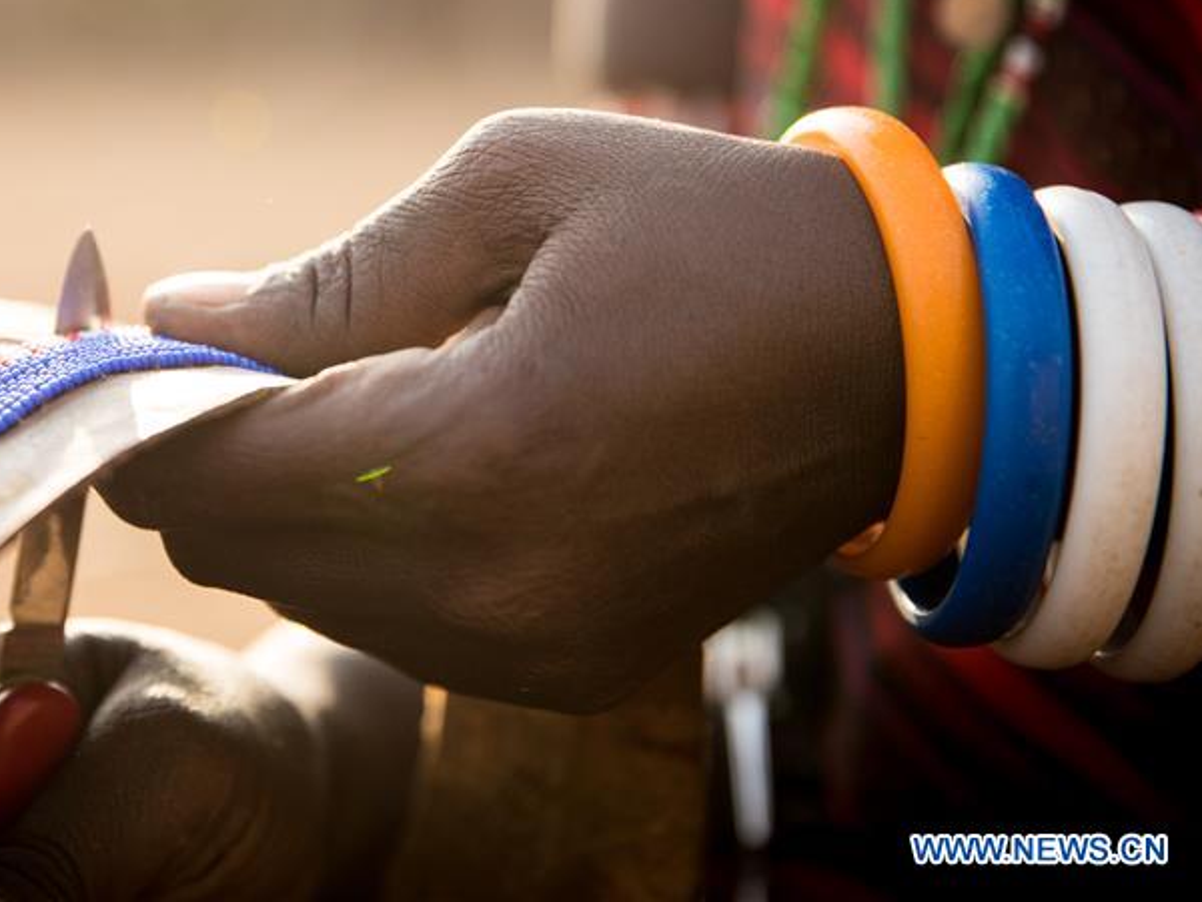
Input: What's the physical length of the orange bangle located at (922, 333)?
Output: Estimated 3.1 in.
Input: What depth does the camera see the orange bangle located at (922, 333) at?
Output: I'd say 13.6 in.
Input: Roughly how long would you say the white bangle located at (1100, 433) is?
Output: Around 3.2 in, longest side.
